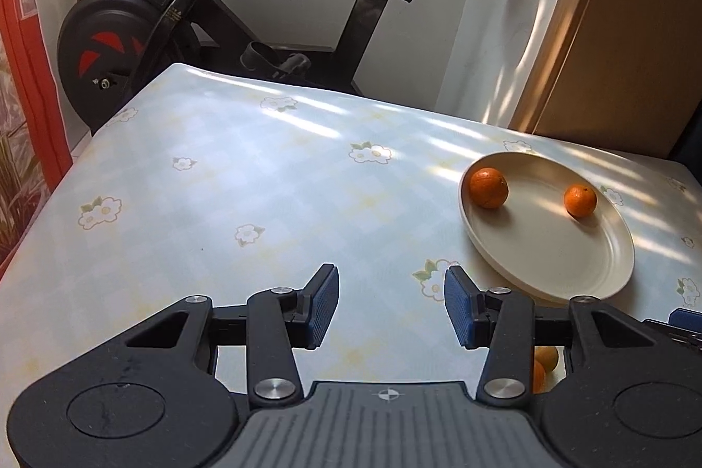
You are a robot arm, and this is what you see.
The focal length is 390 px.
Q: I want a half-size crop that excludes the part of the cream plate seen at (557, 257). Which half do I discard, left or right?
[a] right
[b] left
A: a
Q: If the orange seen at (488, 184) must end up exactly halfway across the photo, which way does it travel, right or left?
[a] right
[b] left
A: b
